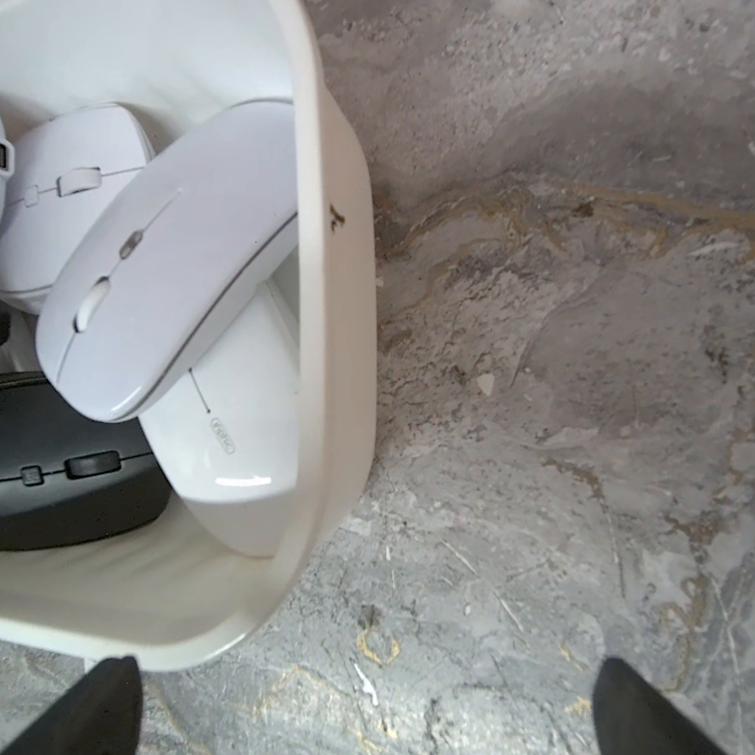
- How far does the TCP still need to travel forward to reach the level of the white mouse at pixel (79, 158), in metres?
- 0.133 m.
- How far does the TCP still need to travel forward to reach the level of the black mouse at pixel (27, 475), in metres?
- 0.083 m.
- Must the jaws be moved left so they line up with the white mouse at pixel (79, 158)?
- Yes.
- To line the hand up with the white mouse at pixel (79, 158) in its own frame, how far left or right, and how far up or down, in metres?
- 0.101 m to the left; 0.072 m up.
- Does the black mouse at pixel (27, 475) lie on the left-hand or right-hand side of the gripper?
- Left.
